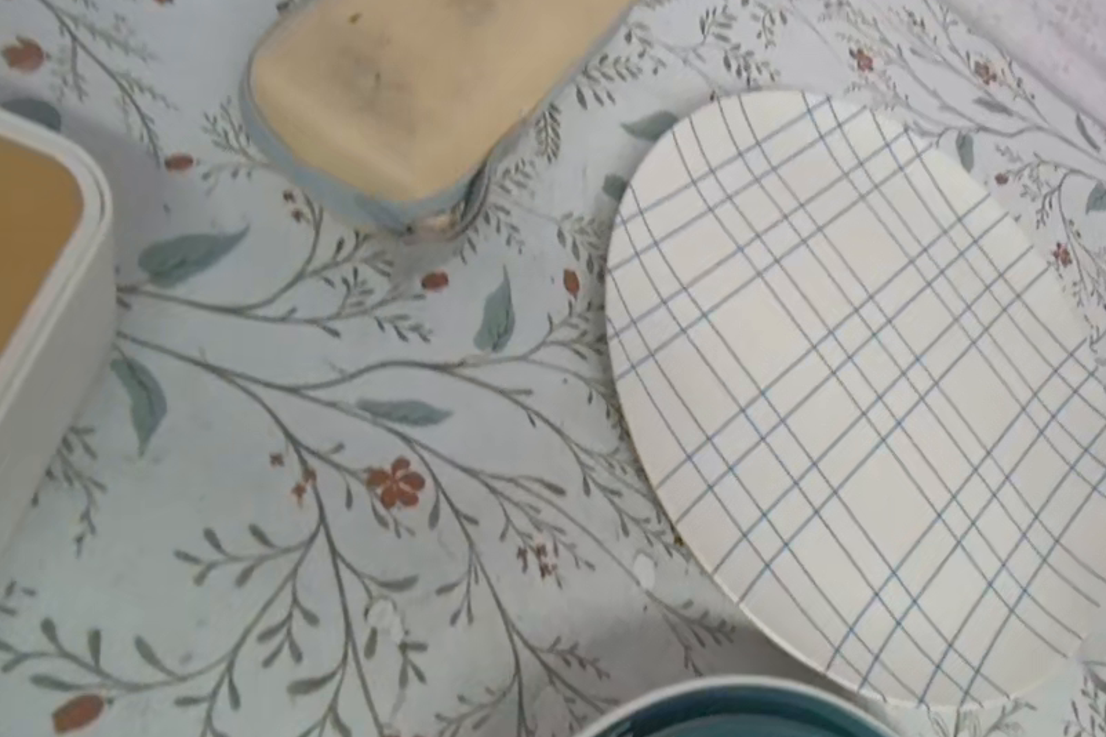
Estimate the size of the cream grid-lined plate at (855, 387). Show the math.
Real size ≈ 25.1 cm
Opposite edges: (692, 110), (1038, 682)
Apparent size = √((1038 - 692)² + (682 - 110)²) = 669 px
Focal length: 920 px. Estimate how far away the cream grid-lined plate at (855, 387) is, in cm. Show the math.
Distance from the camera = focal length × real size / apparent size = 920 × 25.1 / 669 = 34.5 cm
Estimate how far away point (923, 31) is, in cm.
51.2
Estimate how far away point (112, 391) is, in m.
0.256
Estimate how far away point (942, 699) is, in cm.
32.4
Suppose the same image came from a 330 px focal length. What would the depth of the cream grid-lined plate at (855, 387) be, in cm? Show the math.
Distance from the camera = focal length × real size / apparent size = 330 × 25.1 / 669 = 12.4 cm
